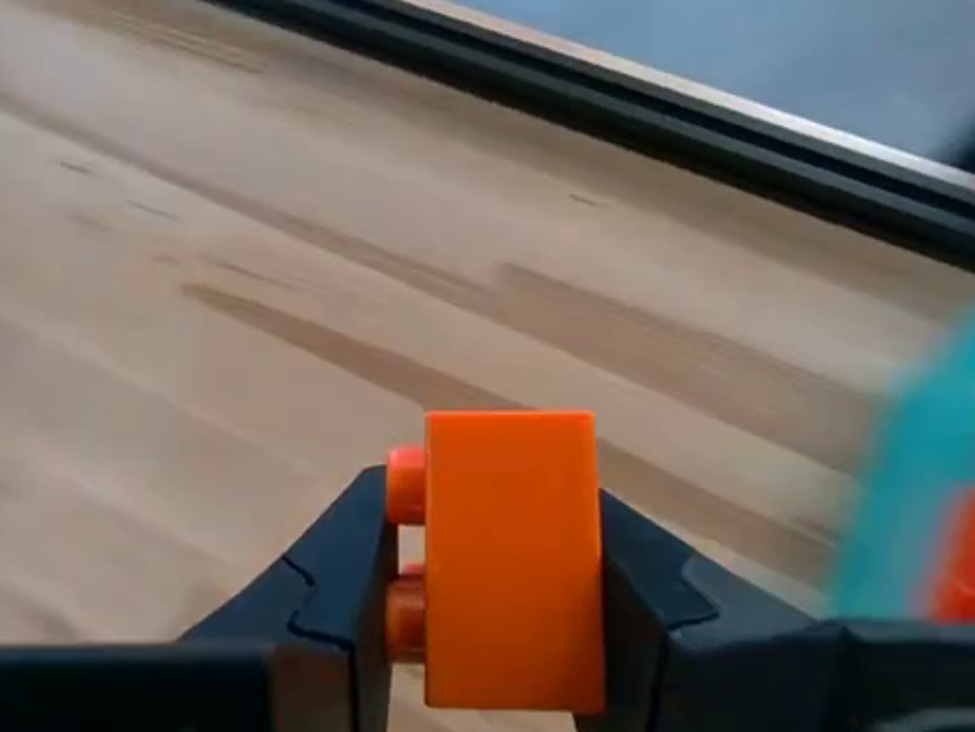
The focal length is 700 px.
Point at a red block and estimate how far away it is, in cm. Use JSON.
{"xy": [512, 553], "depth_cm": 7.9}
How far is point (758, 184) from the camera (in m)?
0.296
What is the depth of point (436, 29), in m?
0.326
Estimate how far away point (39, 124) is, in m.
0.337
